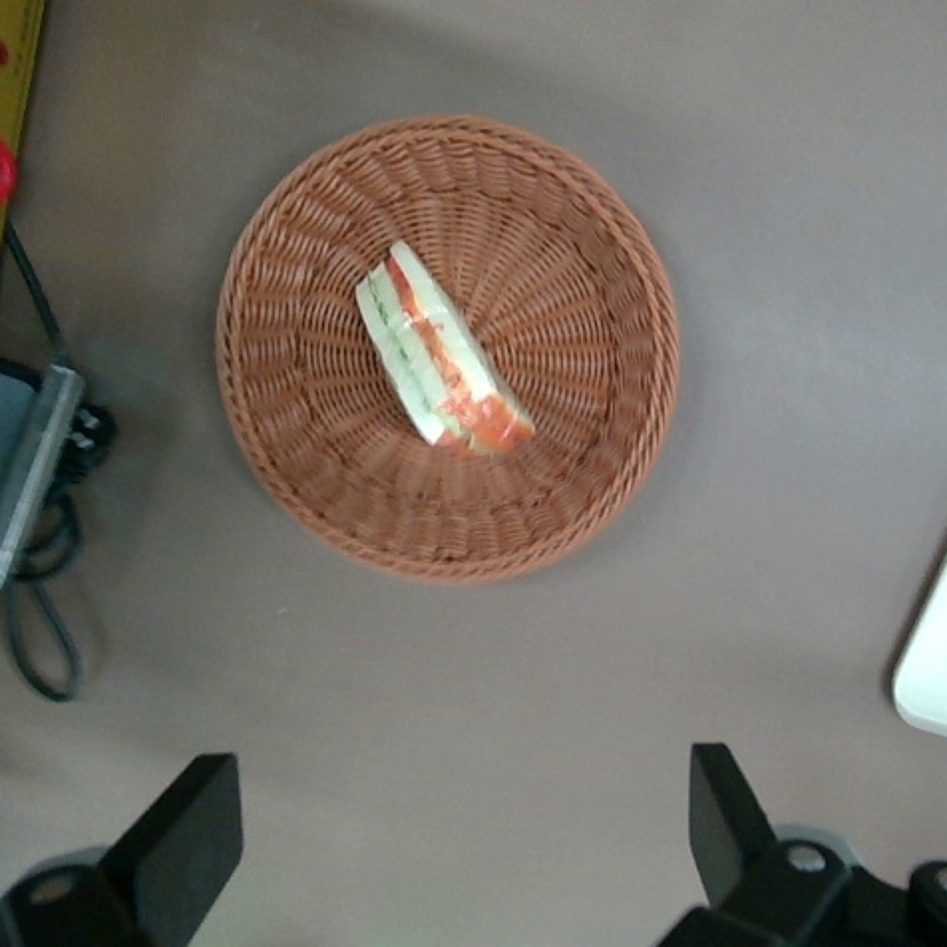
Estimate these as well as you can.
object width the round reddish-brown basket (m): 0.294
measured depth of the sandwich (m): 0.434
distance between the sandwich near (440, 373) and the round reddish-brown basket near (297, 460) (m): 0.149
